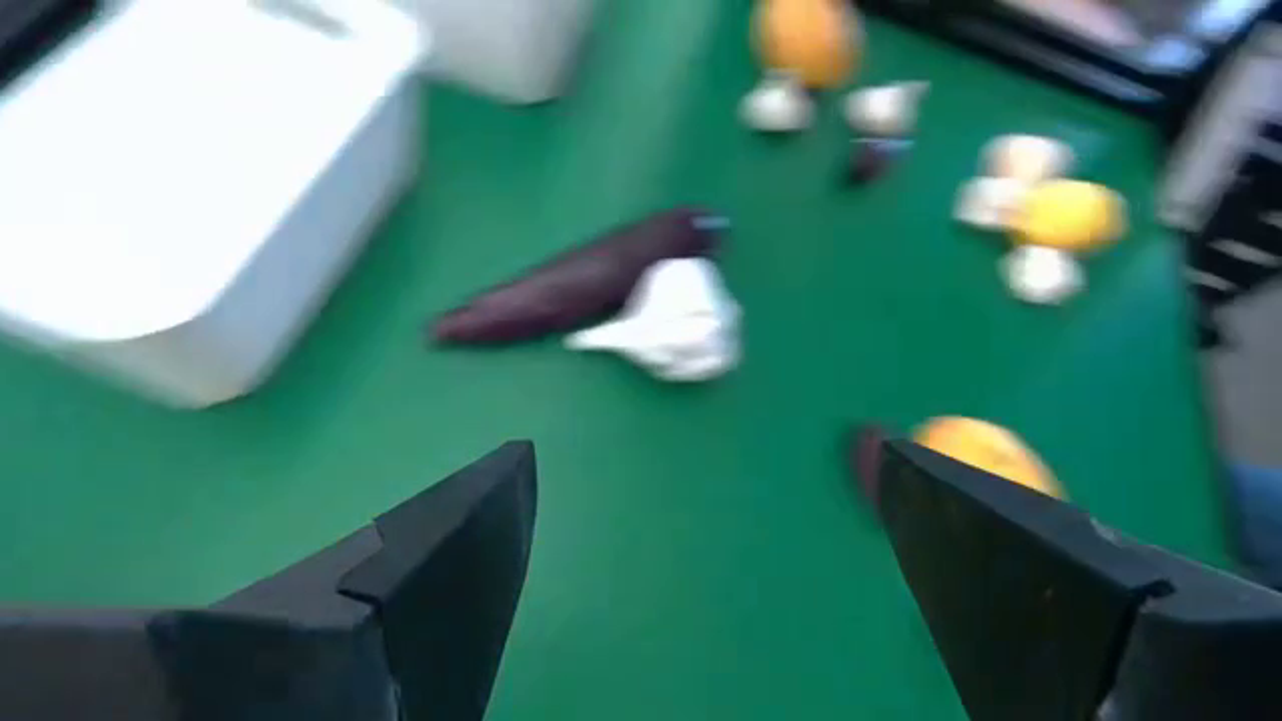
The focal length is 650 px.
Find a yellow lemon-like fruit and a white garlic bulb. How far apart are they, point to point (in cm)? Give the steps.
Yellow lemon-like fruit: at (1070, 219), depth ≈ 41.5 cm
White garlic bulb: at (776, 109), depth ≈ 42.8 cm
Offset in the image plane ≈ 20.2 cm
Depth offset = 42.8 - 41.5 = 1.3 cm
Total distance = √(offset in the image plane² + depth offset²) = √(20.2² + 1.3²) = 20.2 cm
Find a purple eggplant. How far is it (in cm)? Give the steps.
Pixel: (567, 293)
Edges: (462, 343), (722, 219)
Span in pixels = √((722 - 462)² + (343 - 219)²) = 288 px
Real span ≈ 15.3 cm
Distance from the camera = focal length × real span / span in pixels = 650 × 15.3 / 288 = 34.5 cm
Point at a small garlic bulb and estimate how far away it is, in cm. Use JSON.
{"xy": [878, 107], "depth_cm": 45.7}
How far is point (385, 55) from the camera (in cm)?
31.1
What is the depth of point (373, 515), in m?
0.29
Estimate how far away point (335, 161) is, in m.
0.27
